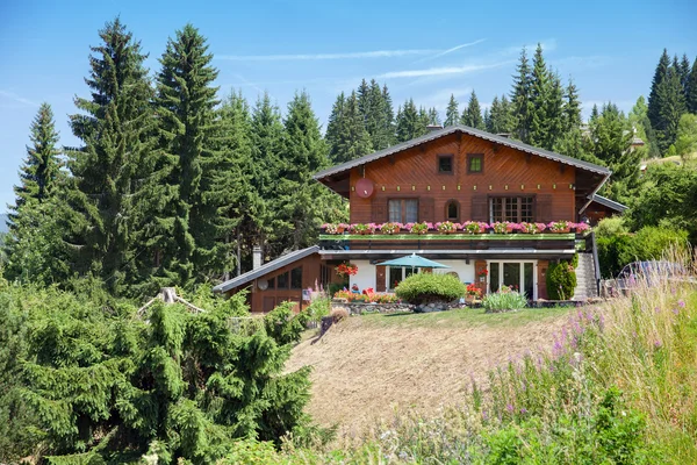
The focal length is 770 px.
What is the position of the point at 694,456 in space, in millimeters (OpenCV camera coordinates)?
(2973, 1924, 6652)

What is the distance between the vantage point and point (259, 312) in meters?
36.5

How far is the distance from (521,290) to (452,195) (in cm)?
528

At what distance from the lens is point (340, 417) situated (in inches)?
689

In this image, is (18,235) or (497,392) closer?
(497,392)

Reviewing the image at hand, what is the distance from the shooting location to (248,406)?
13.1 meters

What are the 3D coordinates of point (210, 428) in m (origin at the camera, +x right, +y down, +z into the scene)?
(-2.19, 3.11, 12.30)

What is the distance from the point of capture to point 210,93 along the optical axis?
4528 cm

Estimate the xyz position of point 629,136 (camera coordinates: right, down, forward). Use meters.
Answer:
(19.61, -6.70, 54.06)

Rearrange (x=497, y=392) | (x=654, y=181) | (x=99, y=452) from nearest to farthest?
1. (x=497, y=392)
2. (x=99, y=452)
3. (x=654, y=181)

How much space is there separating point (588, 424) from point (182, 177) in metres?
38.8

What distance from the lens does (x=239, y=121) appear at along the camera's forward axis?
181 feet

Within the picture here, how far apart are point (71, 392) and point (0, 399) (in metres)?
5.22

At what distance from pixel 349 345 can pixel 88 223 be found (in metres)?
19.1

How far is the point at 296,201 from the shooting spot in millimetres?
53688

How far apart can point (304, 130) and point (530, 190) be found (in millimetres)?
25898

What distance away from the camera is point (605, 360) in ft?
29.8

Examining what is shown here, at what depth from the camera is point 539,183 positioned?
34.1 m

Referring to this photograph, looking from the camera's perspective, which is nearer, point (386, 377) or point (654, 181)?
point (386, 377)

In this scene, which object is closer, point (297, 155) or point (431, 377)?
point (431, 377)

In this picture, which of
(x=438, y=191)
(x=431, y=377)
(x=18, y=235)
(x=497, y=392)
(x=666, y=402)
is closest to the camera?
(x=666, y=402)

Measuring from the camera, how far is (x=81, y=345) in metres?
13.3

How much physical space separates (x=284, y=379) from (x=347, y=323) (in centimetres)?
1275
